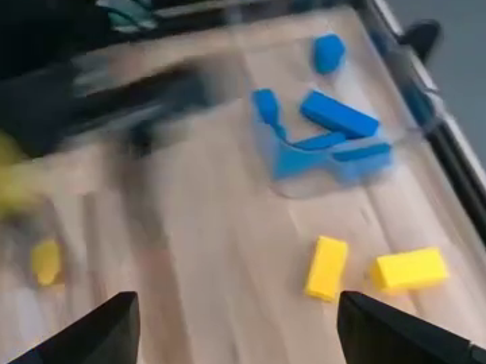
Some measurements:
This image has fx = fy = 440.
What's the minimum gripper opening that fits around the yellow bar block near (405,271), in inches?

Around 1.4 in

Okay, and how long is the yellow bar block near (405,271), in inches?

Around 2.7 in

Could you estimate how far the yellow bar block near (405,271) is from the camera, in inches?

Around 16.3 in

